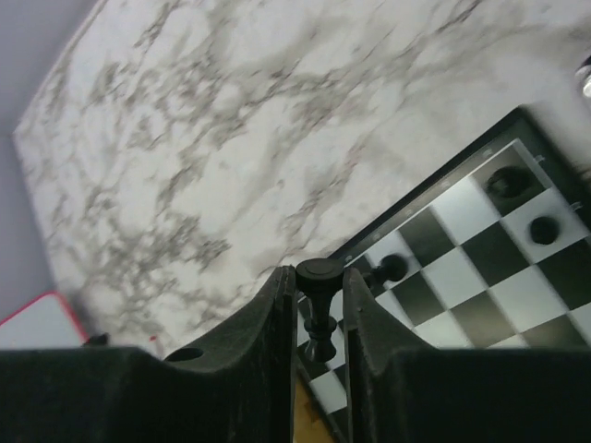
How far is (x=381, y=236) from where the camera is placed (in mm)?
281

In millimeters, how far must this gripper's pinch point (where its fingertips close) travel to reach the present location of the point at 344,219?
177

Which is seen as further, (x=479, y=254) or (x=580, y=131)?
(x=479, y=254)

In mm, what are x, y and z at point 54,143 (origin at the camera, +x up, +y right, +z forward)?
(127, -391, 690)

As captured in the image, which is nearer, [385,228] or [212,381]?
[212,381]

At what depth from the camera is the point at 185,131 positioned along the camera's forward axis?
444 mm

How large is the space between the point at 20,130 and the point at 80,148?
249mm

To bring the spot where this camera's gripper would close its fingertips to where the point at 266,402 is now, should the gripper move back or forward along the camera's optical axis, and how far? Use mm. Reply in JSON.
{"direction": "back", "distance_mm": 79}

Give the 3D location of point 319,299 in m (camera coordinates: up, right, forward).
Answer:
(-0.027, 0.008, 0.139)

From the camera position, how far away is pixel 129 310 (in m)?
0.61

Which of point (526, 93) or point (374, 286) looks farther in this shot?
point (374, 286)

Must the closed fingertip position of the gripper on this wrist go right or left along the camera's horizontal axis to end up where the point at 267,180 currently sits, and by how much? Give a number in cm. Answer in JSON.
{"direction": "left", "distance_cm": 3.5}

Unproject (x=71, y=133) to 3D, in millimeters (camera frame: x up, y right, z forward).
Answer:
(134, -337, 641)

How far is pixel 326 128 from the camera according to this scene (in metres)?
0.32

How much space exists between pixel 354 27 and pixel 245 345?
0.27 meters

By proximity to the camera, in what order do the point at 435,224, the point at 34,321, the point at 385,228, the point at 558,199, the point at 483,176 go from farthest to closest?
the point at 34,321 > the point at 385,228 > the point at 435,224 > the point at 483,176 > the point at 558,199

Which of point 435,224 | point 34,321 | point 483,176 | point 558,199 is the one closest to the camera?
point 558,199

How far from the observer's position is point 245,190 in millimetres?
396

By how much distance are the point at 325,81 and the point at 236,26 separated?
4.51 inches

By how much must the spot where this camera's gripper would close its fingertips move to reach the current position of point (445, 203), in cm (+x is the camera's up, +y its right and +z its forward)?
(3.1, 8.5, 9.6)

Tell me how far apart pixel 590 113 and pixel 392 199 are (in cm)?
13.2

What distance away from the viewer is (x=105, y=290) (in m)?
0.66

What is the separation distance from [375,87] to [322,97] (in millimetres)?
48

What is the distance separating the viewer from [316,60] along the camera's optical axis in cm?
31.4

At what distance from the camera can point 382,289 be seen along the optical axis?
0.29m

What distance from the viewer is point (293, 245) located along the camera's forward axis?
36.5 centimetres

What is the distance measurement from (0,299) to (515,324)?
2.900 ft
